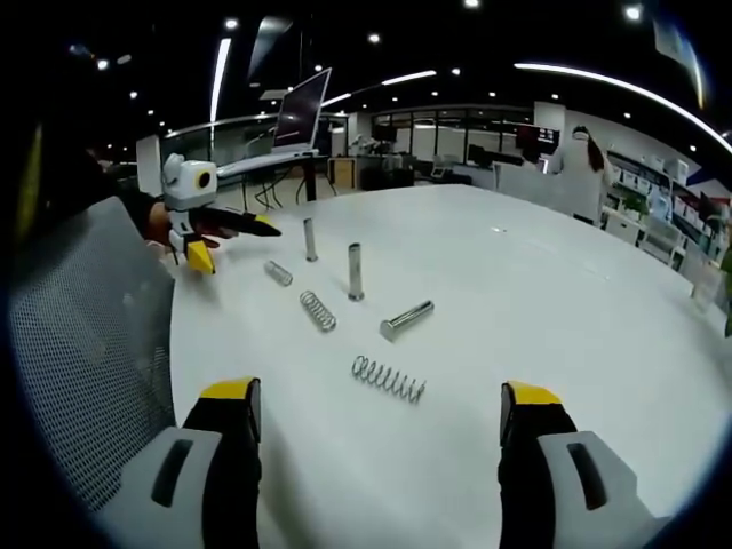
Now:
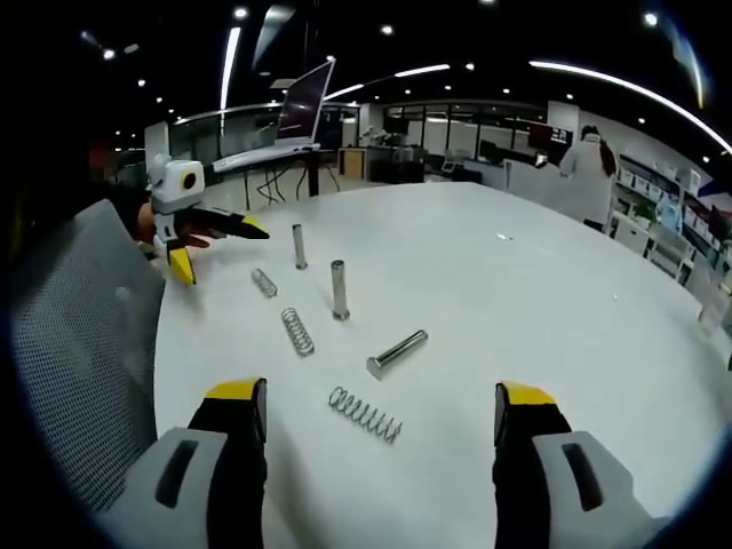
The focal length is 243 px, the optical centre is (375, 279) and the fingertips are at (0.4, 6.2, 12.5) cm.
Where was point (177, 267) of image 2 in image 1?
[196, 257]
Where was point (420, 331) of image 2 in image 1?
[427, 301]
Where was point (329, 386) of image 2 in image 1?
[351, 356]
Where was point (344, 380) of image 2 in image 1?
[365, 350]
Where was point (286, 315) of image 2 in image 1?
[305, 297]
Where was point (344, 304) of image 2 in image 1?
[360, 287]
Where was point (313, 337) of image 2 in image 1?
[334, 314]
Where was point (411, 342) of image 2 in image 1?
[419, 311]
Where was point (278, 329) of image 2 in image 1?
[297, 312]
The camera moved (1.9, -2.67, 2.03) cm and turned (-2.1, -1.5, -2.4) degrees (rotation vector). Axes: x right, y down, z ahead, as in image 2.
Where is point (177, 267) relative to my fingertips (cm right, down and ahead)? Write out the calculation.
Match in image 1: (196, 257)
Lens distortion: too large to triangulate
Estimated depth ≈ 19.5 cm
Right of the camera ≈ -21.0 cm
Down from the camera ≈ -1.3 cm
Offset = (right, down, depth) − fingertips = (-21.0, -1.3, 19.5) − (0.4, 6.2, 12.5) = (-21.4, -7.5, 7.0) cm
Between the fingers? no
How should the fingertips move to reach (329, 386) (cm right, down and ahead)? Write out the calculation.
Match in image 1: (351, 356)
Lens distortion: too large to triangulate
Estimated depth ≈ 16.7 cm
Right of the camera ≈ -3.4 cm
Down from the camera ≈ 8.0 cm
Offset = (right, down, depth) − fingertips = (-3.4, 8.0, 16.7) − (0.4, 6.2, 12.5) = (-3.8, 1.8, 4.2) cm
Between the fingers? no
